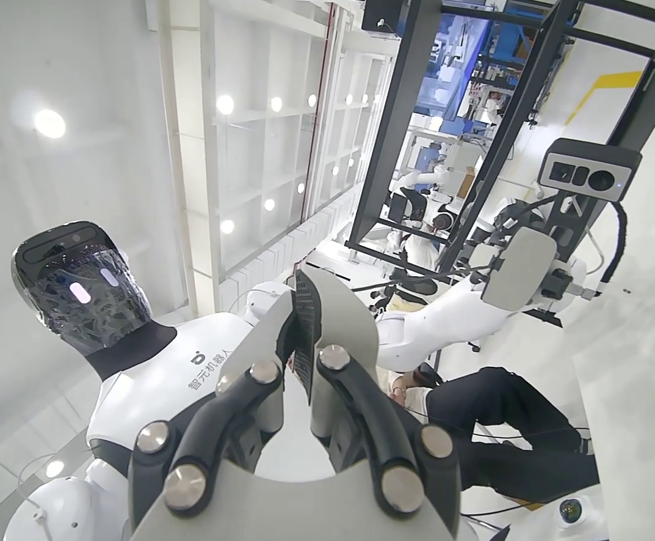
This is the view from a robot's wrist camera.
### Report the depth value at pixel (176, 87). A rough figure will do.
Around 2.4 metres.

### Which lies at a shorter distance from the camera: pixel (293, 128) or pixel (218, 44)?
Looks like pixel (218, 44).

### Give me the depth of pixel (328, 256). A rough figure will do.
About 4.8 metres from the camera.

